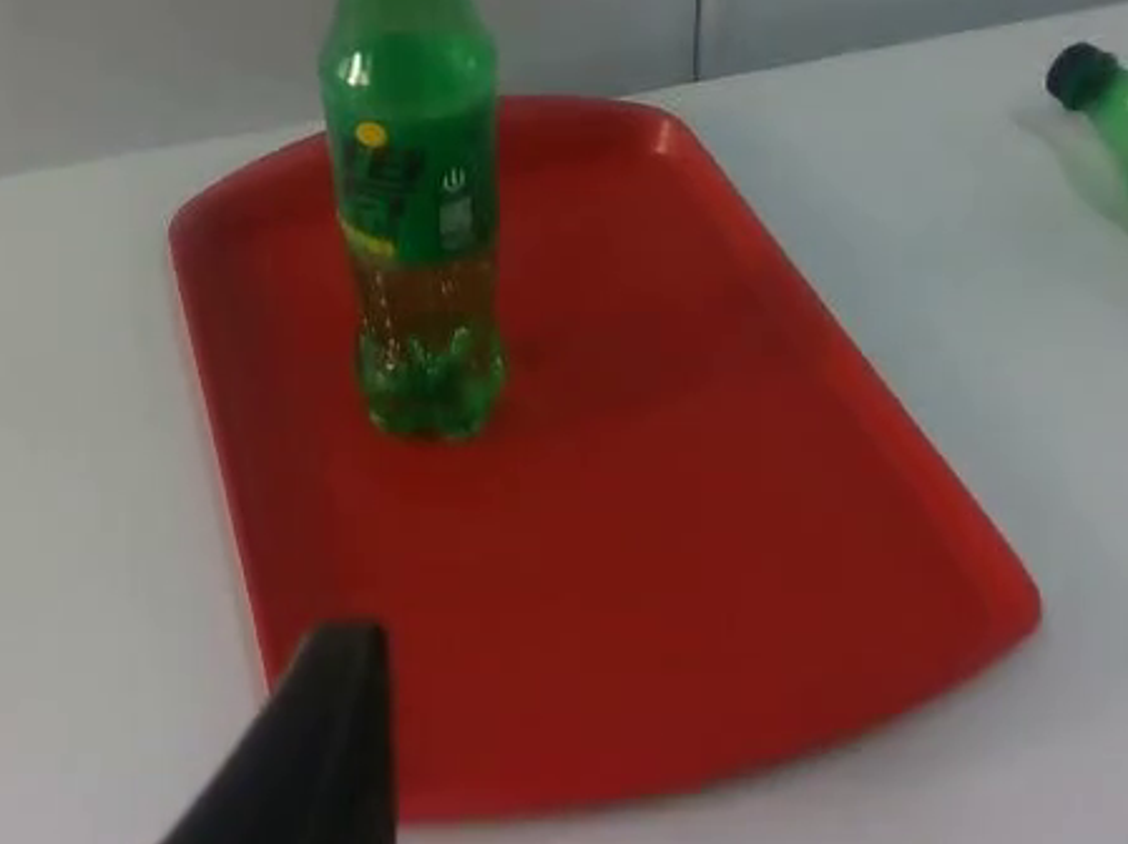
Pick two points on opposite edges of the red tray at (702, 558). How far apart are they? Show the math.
Physical size ≈ 25.4 cm
Edges: (235, 523), (877, 379)
Size in the image = √((877 − 235)² + (523 − 379)²) = 658 px
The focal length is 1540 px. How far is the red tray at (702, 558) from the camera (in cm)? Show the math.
Depth = focal length × physical size / size in the image = 1540 × 25.4 / 658 = 59.4 cm
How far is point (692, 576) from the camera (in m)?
0.543
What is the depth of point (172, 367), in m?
0.648
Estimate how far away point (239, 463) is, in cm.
59.0
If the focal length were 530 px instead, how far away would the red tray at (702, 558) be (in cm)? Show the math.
Depth = focal length × physical size / size in the image = 530 × 25.4 / 658 = 20.5 cm
